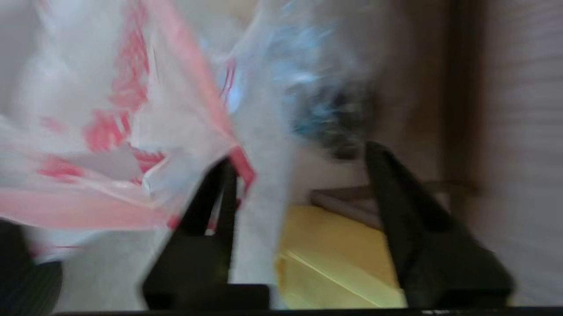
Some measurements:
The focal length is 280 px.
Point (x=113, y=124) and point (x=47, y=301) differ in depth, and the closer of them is point (x=113, y=124).
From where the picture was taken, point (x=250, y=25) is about 40.2 cm away.
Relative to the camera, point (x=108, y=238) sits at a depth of 37.1 cm.
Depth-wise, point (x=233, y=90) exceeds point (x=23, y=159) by 12.4 cm.
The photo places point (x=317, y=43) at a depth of 36.2 cm.
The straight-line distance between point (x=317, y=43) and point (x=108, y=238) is 37.7 cm.
